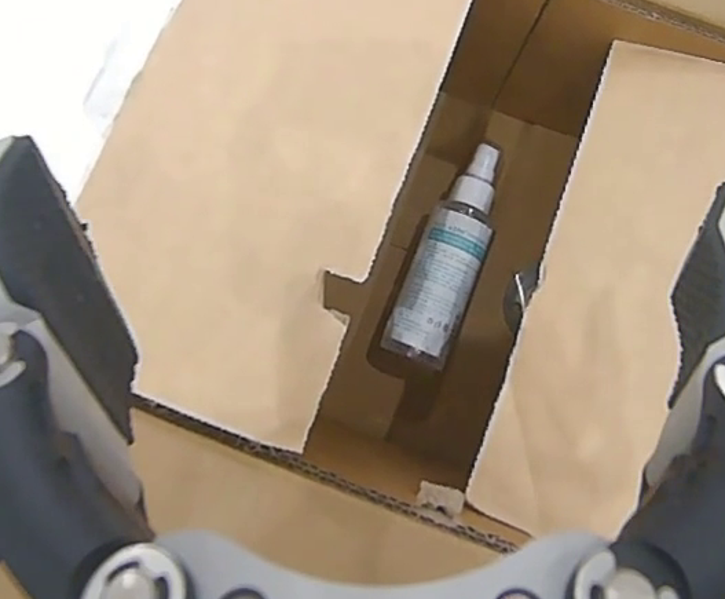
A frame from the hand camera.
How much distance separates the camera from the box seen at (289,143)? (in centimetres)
Maybe 26.0 centimetres.
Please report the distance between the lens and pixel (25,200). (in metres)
I'd estimate 0.102 metres.
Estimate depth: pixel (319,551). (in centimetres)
Roughly 24.4 centimetres.
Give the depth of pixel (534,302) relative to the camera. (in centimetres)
That's 28.8 centimetres.
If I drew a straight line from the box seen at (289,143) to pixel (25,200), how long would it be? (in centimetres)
Approximately 16.7 centimetres.
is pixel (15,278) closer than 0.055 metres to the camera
Nope
